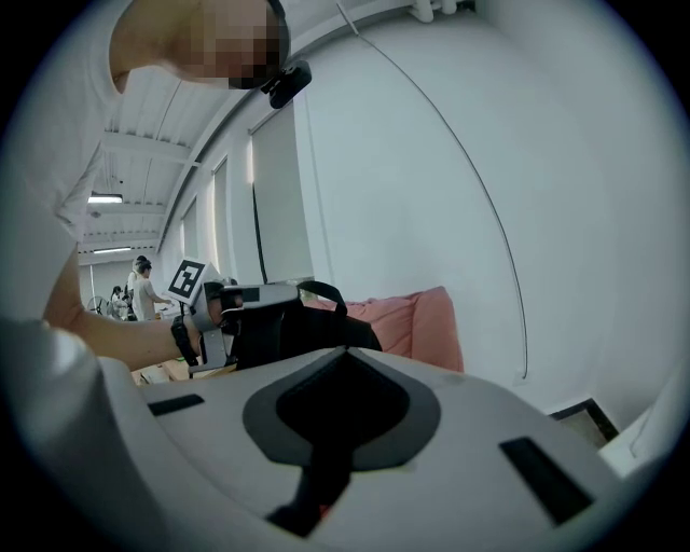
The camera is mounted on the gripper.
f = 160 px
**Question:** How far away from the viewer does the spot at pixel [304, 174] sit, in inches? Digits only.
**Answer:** 30.6

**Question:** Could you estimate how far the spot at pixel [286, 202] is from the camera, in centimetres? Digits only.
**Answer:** 112.8

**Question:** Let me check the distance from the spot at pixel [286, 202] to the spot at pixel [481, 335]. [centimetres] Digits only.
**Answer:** 139.7

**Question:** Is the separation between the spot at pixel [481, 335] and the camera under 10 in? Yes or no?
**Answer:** no

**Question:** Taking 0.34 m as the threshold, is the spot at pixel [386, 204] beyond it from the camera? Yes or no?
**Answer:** yes

